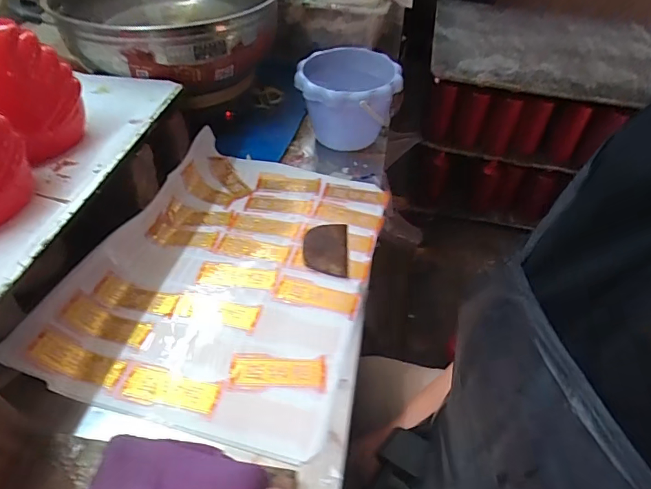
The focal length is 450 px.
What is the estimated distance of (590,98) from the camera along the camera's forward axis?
3.767 feet

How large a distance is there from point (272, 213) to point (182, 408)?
11.18 inches

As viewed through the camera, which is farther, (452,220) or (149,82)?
(452,220)

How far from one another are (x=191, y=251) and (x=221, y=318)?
112 mm

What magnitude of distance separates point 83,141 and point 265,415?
0.35 m

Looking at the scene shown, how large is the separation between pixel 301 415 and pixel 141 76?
466 millimetres

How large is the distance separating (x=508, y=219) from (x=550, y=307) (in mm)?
1250

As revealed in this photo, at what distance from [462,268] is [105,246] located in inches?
42.48

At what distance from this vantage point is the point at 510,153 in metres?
1.31

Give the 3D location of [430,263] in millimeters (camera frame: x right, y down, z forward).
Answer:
(318, 57, 1354)

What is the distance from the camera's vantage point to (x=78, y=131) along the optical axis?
0.48 metres

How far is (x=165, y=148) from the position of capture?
1.825 feet

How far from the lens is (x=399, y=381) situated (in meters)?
0.62

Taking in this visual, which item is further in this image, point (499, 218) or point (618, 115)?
point (499, 218)

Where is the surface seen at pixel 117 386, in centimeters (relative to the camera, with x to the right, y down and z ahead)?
(-19.9, 13.6, 42.8)

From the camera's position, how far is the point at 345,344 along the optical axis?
46.4cm

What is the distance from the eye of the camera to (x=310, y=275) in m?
0.53

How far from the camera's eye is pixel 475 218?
1435mm

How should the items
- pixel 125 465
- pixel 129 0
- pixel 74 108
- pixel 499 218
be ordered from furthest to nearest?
pixel 499 218
pixel 129 0
pixel 74 108
pixel 125 465

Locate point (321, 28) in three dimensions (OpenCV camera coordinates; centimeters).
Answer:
(-0.8, -42.8, 88.7)

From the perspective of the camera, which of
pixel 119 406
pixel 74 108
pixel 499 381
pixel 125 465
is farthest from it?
pixel 74 108

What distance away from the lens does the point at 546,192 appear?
1.38 metres

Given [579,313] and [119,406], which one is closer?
[579,313]
